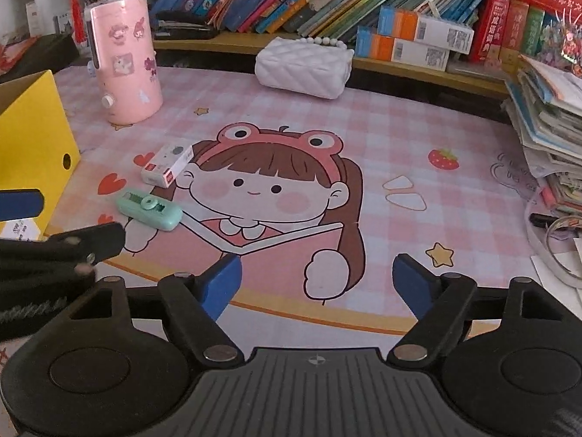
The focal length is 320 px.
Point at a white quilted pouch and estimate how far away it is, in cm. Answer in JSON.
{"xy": [296, 65], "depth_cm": 39.7}
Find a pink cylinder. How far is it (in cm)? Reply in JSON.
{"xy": [121, 42], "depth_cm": 29.7}
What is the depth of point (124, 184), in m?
0.285
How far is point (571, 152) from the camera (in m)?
0.253
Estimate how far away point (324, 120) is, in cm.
39.2
